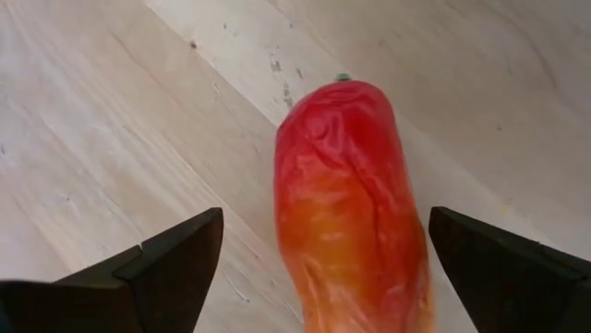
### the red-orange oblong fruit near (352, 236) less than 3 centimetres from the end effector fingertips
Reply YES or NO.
YES.

